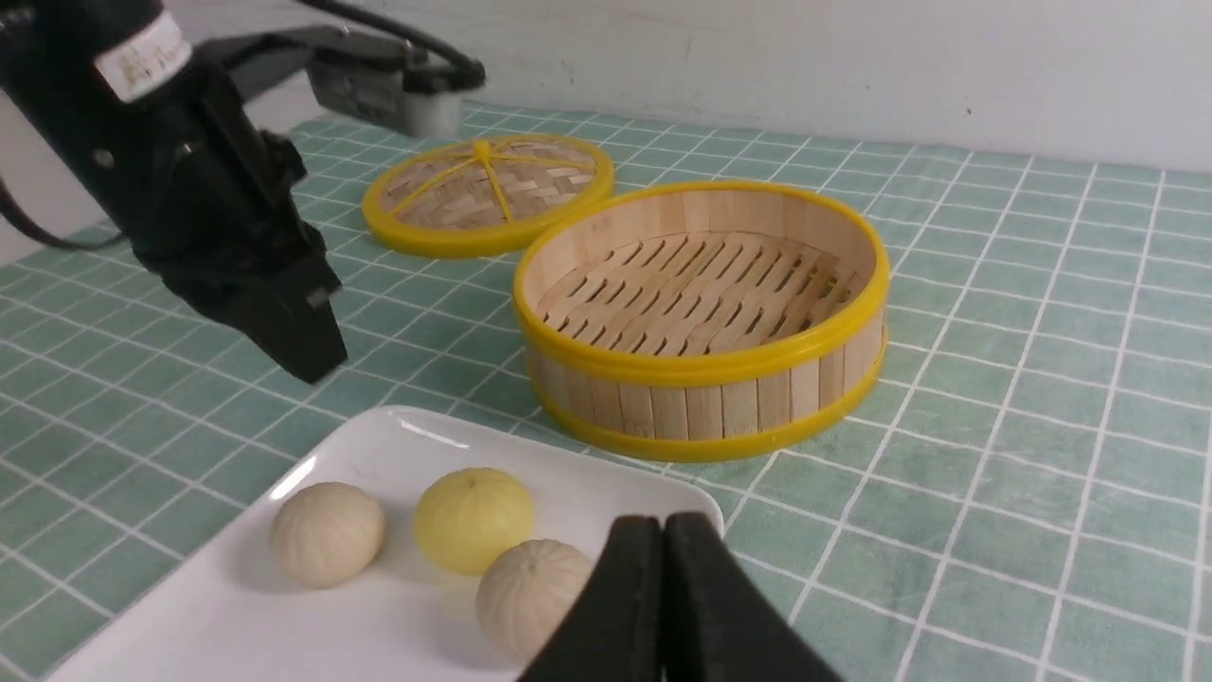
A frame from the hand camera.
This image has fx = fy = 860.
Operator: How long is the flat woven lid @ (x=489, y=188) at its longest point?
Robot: About 19.8 centimeters.
